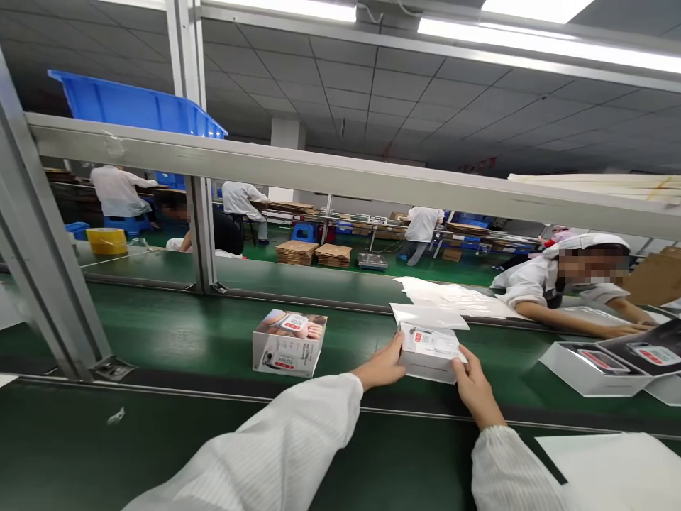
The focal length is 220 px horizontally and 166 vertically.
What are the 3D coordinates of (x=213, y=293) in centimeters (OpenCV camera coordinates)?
(-40.6, 16.2, 74.4)

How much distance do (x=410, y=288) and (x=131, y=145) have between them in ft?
3.065

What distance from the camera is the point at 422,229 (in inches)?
133.23

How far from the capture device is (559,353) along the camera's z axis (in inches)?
20.54

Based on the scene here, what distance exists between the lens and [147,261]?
47.25 inches

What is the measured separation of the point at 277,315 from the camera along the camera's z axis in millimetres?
468

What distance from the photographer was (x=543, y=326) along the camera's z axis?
2.475 ft

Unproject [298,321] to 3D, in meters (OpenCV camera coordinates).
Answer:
(-0.083, 0.175, 0.449)

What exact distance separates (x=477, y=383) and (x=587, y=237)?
3.130ft

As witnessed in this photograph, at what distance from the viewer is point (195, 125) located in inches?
12.71

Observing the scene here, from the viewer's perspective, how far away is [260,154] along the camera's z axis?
0.835ft

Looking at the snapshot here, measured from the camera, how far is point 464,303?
0.842 meters

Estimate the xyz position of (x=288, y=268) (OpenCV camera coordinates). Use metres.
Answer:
(-0.698, 0.240, 3.088)

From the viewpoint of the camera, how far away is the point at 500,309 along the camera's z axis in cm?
83.0

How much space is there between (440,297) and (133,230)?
17.384 feet
